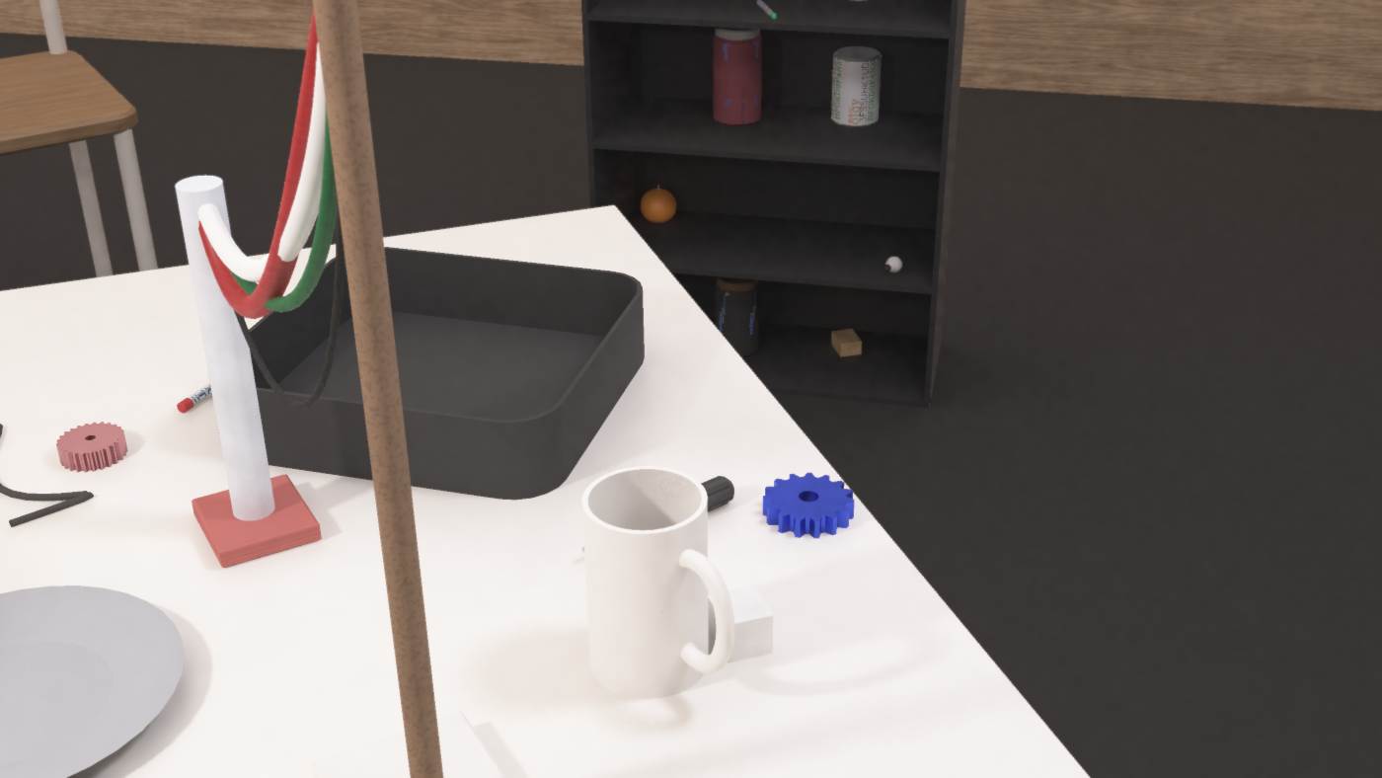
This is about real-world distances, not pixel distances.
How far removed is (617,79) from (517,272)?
1.339 m

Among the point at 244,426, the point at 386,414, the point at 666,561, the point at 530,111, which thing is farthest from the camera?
the point at 530,111

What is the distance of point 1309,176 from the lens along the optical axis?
11.106 feet

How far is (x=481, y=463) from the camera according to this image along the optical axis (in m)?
1.044

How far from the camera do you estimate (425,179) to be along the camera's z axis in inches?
134.80

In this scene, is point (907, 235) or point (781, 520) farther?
point (907, 235)

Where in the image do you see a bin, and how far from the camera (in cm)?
(460, 365), 121.6 cm

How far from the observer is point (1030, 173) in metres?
3.418

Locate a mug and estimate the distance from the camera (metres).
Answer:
(652,583), 0.835 metres

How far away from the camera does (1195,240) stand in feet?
10.133

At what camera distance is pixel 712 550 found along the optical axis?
3.275 feet

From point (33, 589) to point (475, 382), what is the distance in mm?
361

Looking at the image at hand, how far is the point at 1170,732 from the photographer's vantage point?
1833 mm

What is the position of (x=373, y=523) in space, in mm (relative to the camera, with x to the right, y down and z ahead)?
(-207, 88, 1029)

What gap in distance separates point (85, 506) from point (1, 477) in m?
0.081

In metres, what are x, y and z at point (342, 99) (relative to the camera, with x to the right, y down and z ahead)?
(-0.132, -0.110, 0.598)

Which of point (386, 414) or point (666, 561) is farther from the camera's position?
point (666, 561)

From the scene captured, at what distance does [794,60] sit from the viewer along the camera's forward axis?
2536mm

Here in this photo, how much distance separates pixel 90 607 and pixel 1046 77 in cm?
332.8
